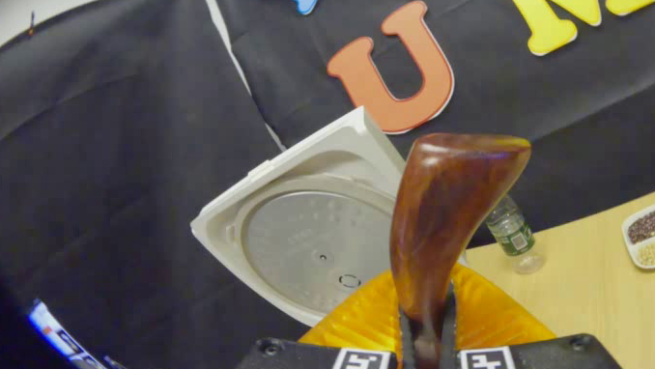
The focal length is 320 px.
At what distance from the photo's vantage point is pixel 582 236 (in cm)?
43.3

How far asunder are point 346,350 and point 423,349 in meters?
0.027

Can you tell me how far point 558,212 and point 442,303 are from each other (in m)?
0.651

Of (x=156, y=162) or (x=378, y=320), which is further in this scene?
(x=156, y=162)

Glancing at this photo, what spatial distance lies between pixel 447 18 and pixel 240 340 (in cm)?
114.8

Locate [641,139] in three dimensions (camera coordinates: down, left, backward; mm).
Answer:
(-78, -618, -373)

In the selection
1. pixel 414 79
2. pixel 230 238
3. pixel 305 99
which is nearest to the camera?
pixel 230 238

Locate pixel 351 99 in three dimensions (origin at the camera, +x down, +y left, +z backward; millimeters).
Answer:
(-249, -57, -785)

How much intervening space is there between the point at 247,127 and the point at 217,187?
224 mm

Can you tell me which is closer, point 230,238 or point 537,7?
point 230,238

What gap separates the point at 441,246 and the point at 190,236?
95.4 cm

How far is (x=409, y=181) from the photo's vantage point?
0.266ft

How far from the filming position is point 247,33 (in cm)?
91.5

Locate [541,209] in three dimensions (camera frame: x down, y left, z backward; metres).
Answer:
(0.079, -0.468, -0.573)

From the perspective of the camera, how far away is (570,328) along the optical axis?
282 millimetres

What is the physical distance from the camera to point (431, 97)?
65.3cm

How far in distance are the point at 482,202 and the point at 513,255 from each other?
1.571ft

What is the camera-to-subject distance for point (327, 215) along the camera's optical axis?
0.828 ft

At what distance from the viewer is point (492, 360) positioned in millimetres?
60

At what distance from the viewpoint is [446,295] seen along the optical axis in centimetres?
10.4

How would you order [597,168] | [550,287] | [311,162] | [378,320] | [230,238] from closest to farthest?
[378,320], [311,162], [230,238], [550,287], [597,168]

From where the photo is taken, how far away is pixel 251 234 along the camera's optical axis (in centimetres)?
28.8

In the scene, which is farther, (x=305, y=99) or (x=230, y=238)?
(x=305, y=99)
